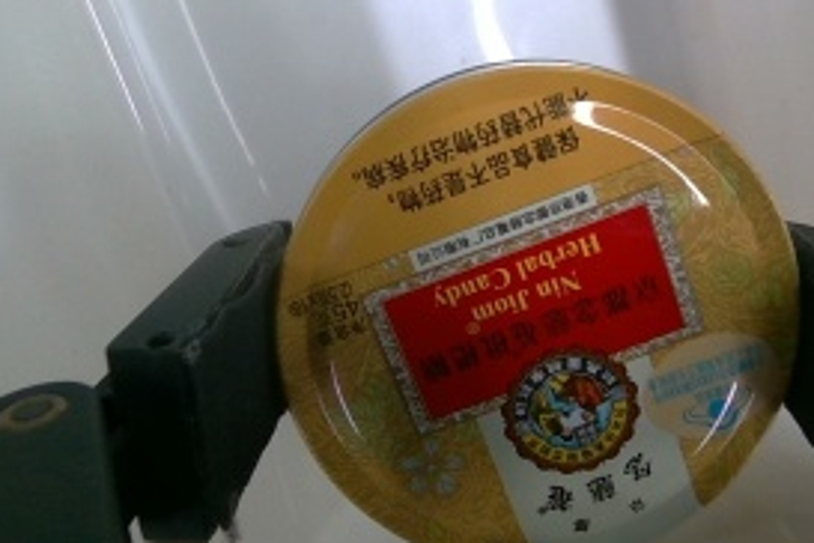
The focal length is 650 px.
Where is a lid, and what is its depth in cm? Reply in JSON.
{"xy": [541, 284], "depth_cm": 7.1}
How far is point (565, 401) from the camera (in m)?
0.074
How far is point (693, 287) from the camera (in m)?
0.073
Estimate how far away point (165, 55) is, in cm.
16.8
